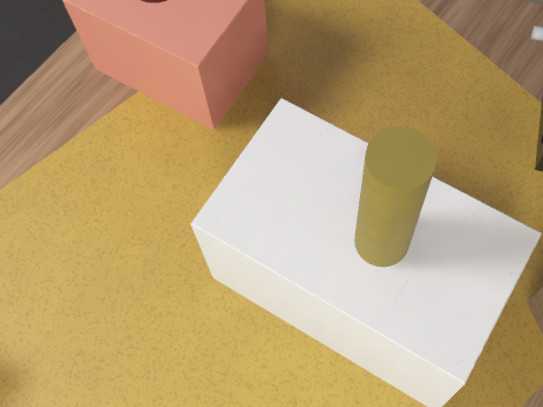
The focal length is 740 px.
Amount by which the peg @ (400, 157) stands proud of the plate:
6.7cm
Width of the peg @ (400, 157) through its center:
2.0cm
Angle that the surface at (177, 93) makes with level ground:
90°
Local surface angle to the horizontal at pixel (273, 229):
0°
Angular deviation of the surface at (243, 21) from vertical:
0°
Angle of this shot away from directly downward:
24°
